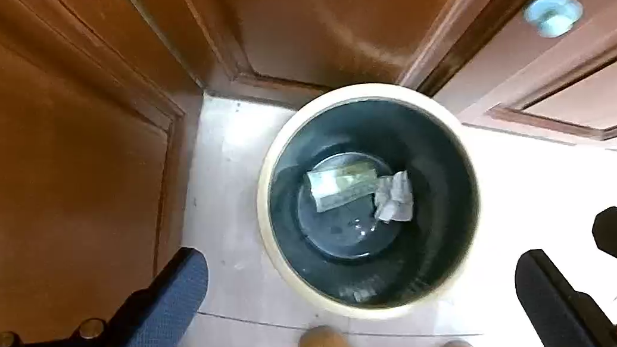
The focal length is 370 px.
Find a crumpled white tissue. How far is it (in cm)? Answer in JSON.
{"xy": [393, 196], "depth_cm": 54.3}
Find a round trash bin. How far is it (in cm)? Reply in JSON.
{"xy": [287, 269], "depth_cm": 33.5}
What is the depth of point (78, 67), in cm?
21.4
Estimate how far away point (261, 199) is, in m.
0.345
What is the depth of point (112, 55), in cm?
25.8
